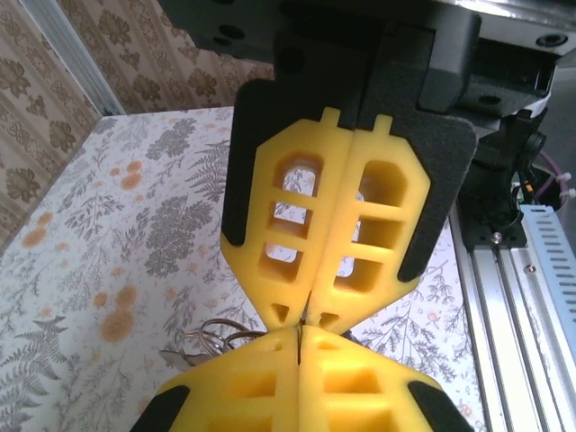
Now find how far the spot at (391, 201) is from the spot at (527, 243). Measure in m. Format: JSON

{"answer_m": 0.442}

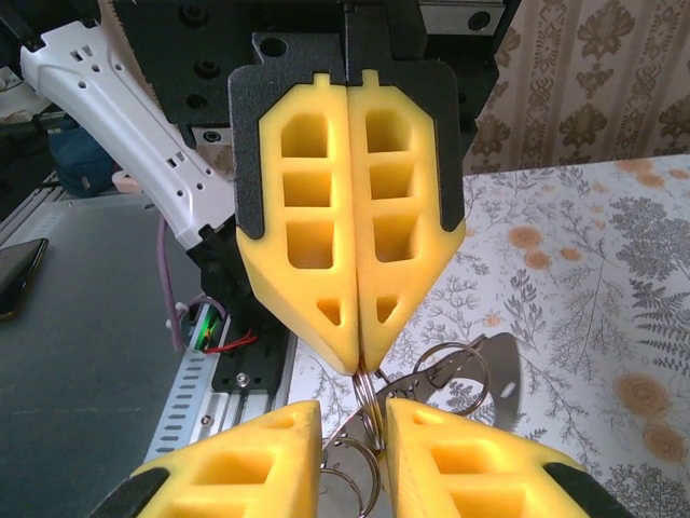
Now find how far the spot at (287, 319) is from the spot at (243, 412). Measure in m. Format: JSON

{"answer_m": 0.355}

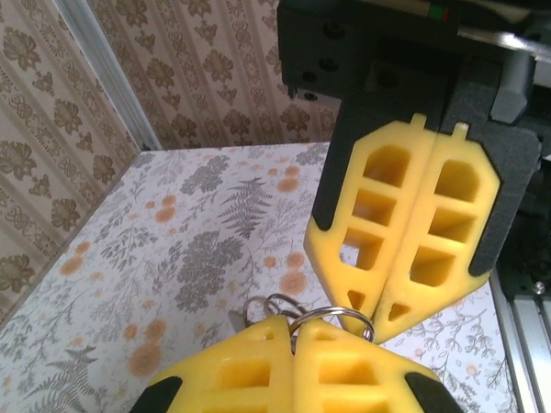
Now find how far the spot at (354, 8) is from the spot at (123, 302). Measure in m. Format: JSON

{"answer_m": 0.560}

